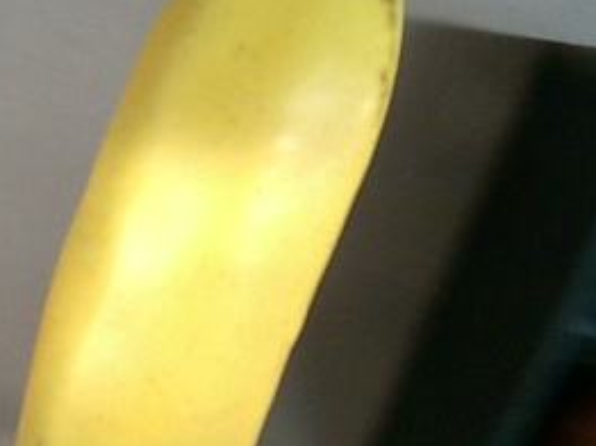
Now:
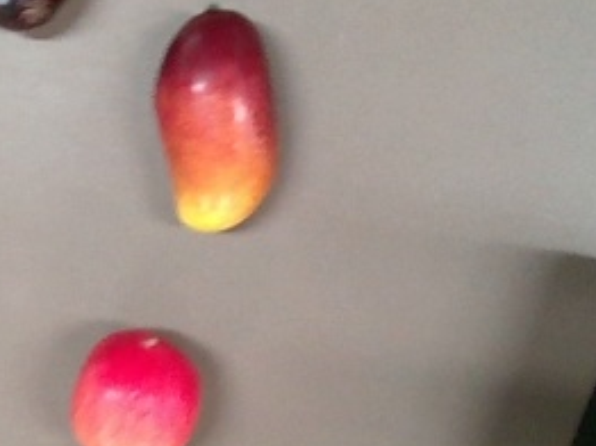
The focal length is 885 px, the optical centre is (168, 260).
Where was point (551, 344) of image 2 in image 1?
[400, 169]
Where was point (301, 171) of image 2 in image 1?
out of view
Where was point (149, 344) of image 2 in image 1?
out of view
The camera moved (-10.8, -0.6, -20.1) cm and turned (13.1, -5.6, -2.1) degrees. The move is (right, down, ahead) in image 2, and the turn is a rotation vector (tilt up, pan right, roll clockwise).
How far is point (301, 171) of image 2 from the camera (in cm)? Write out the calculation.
Same point in image 1: out of view, so can't triangulate
Depth: about 52.6 cm
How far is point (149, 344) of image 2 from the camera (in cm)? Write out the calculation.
Same point in image 1: out of view, so can't triangulate
Depth: about 50.3 cm
